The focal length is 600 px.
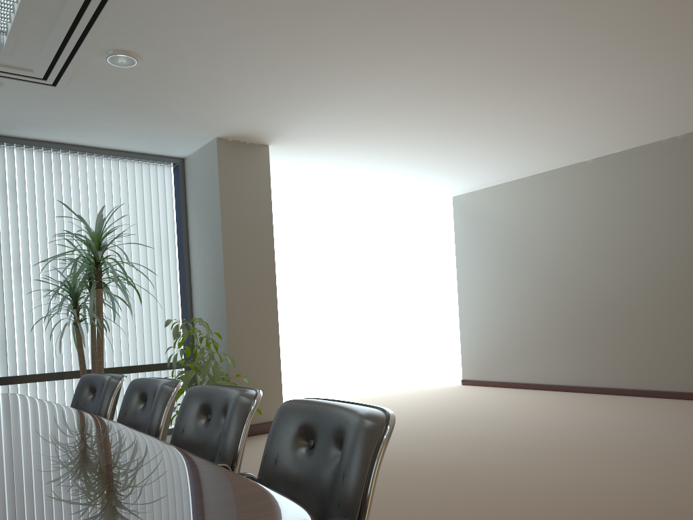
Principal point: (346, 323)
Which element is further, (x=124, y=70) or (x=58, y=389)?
(x=58, y=389)

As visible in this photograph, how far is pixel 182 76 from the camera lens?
452 centimetres

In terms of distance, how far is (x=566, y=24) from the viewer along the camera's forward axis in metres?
4.04

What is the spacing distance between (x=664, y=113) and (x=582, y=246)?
215 cm

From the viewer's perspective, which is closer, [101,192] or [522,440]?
[522,440]

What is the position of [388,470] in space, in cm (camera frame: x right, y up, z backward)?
(31, -109, -442)

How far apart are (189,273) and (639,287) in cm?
537

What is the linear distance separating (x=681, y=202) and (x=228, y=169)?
5.11 m

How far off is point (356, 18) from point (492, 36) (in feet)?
3.33

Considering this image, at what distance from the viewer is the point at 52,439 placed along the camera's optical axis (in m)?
2.13

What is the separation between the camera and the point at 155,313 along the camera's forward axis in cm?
653

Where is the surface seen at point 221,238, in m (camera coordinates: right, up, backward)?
(-1.26, 0.85, -6.01)

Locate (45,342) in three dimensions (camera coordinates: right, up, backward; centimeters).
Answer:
(-298, -19, -589)

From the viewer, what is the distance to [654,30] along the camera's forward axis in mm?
4193

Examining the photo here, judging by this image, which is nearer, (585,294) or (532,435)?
(532,435)

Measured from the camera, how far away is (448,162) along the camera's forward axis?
7492 millimetres

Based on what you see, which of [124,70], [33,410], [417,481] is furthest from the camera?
[124,70]

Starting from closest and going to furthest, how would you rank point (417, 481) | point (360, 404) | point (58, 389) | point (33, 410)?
point (360, 404) < point (33, 410) < point (417, 481) < point (58, 389)

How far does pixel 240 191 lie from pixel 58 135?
5.81 feet

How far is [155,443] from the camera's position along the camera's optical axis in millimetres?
1959

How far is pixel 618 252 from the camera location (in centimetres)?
747

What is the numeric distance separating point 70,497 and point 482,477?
322cm

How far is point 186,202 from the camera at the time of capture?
21.9 ft
